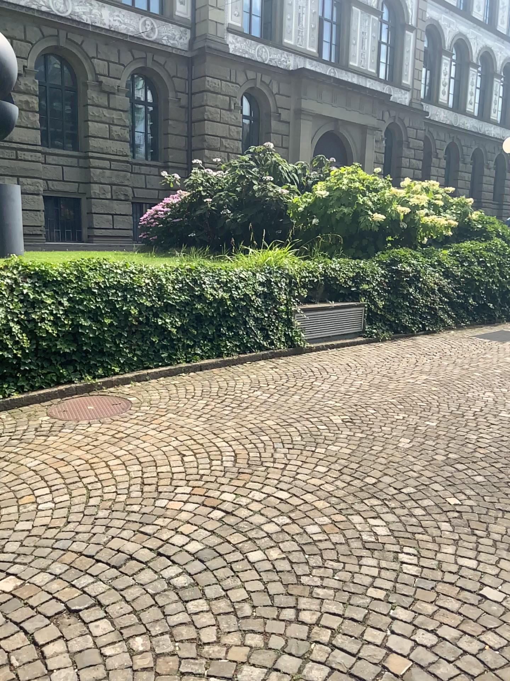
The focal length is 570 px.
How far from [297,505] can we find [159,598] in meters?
1.18

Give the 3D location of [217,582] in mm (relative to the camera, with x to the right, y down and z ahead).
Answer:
(-172, 1185, 2699)

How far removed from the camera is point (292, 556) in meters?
2.94

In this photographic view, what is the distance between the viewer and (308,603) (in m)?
2.55

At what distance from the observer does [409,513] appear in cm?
345

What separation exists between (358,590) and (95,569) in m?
1.28

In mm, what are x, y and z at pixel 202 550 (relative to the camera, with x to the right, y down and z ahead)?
(-272, 1136, 2967)

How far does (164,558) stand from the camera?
288 cm

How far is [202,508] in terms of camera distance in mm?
3434

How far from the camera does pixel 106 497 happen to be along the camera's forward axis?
3531 mm

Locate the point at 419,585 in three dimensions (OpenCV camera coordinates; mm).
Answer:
(790, 1201, 2707)

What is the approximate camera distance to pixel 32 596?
2609mm

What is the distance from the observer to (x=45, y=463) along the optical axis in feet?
13.5

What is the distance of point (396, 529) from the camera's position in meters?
3.24
